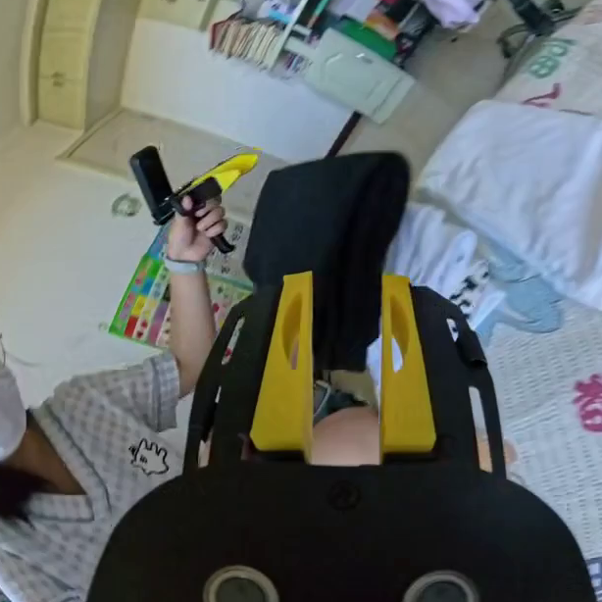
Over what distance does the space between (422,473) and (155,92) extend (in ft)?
8.985

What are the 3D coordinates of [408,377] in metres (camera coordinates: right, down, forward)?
(0.029, 0.022, 0.071)

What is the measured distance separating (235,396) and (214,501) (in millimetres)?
31

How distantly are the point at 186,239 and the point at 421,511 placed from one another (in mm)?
419

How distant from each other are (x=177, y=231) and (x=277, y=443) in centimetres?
38.7

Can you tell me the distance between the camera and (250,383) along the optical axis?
7.8cm

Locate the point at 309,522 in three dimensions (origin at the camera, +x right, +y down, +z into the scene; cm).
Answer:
(0.0, 4.2, 4.3)

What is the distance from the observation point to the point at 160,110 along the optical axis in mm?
1883

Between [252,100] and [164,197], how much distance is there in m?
1.982

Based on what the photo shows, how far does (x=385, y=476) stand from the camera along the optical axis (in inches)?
1.87

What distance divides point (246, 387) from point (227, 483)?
1.17 inches

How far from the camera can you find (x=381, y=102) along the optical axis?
1271 mm

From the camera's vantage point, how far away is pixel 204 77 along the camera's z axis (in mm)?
1632

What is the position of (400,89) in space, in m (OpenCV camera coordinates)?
(0.510, -1.179, 1.181)

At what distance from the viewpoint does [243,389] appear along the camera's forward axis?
7.7cm

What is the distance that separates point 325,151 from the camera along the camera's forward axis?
6.931 ft

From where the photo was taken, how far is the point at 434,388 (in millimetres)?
67

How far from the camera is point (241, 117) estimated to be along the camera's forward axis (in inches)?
75.27
